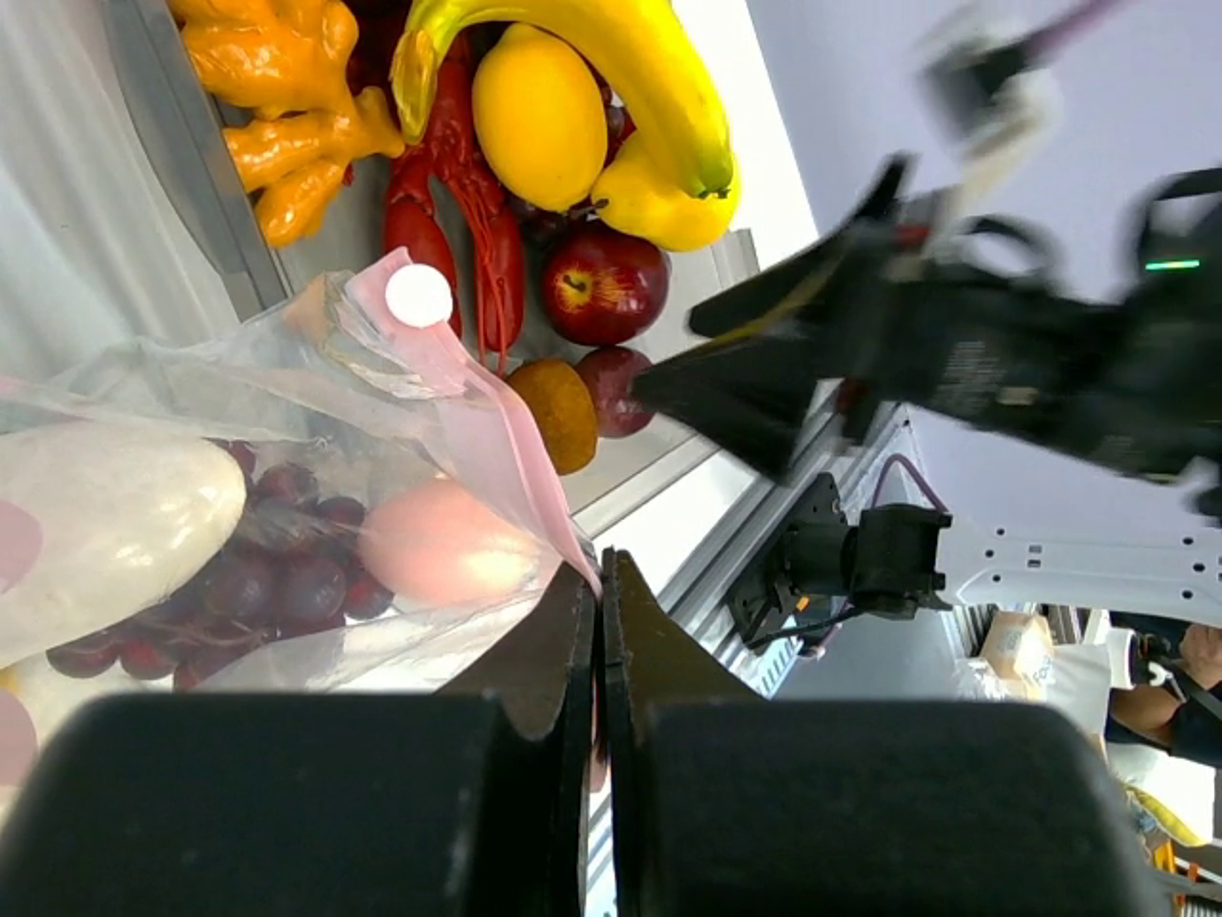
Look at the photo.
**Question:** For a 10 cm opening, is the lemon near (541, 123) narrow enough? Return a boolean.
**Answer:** true

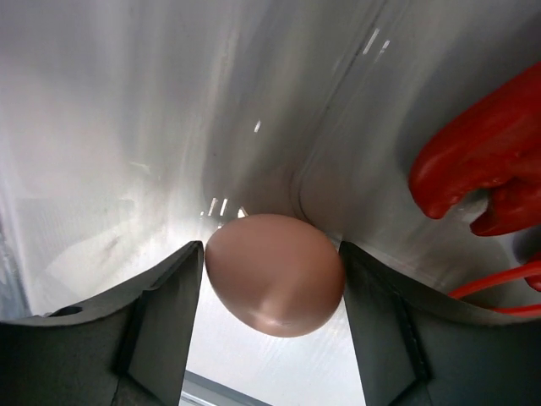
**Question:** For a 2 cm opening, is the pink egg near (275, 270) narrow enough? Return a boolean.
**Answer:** false

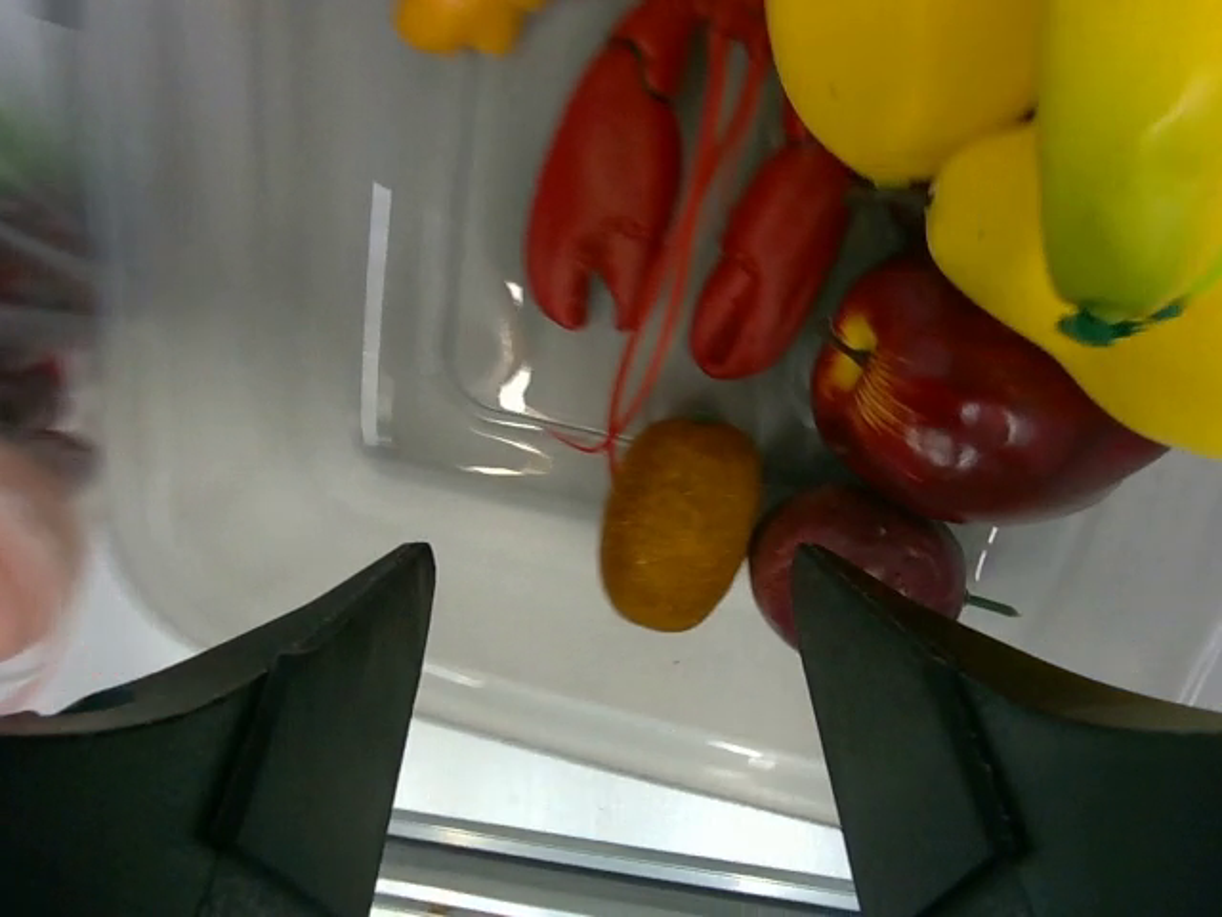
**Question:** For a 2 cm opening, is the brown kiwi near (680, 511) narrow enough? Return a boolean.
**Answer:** false

